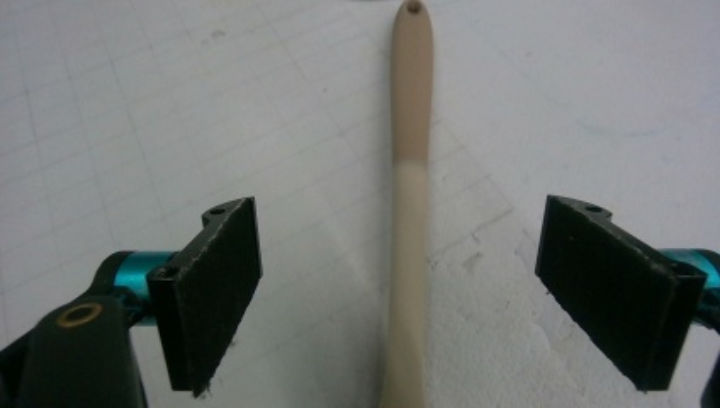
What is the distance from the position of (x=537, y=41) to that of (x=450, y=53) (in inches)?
2.06

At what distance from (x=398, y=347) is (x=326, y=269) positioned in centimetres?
4.3

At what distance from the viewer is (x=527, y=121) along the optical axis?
0.623 ft

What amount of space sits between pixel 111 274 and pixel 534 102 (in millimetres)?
199

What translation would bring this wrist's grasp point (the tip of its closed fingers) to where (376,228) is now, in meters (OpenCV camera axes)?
(-0.001, 0.005, 0.054)

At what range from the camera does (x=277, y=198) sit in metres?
0.175

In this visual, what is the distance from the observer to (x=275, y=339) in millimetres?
147

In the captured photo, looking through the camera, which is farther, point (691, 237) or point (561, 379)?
point (691, 237)

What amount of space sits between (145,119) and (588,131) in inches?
9.15

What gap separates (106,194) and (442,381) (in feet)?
0.574

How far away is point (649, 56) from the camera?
0.207 metres

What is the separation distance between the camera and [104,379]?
45 millimetres

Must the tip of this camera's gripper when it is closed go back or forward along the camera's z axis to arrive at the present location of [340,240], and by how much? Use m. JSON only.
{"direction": "forward", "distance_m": 0.052}

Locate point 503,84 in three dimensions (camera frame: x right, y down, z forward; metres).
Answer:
(0.079, -0.065, 0.201)

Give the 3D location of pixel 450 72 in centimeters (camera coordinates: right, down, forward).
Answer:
(5.1, -7.3, 20.6)

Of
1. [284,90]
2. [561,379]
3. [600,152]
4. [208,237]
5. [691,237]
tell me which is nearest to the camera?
[208,237]

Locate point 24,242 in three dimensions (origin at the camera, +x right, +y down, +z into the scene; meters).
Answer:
(-0.155, 0.018, 0.169)

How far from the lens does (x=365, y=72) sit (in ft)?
0.683

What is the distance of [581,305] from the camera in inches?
3.33

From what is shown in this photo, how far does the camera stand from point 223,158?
185 millimetres

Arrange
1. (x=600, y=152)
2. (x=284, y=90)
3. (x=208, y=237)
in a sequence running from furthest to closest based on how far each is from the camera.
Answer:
(x=284, y=90), (x=600, y=152), (x=208, y=237)

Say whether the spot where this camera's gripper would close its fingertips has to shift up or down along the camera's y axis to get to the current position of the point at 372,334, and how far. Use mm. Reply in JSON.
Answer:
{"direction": "down", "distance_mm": 45}

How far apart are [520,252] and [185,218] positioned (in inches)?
5.97

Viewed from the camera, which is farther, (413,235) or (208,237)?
(413,235)

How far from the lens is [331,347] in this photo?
14.5 centimetres

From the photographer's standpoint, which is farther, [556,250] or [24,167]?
[24,167]

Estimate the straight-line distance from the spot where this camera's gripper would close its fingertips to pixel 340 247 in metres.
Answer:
0.055
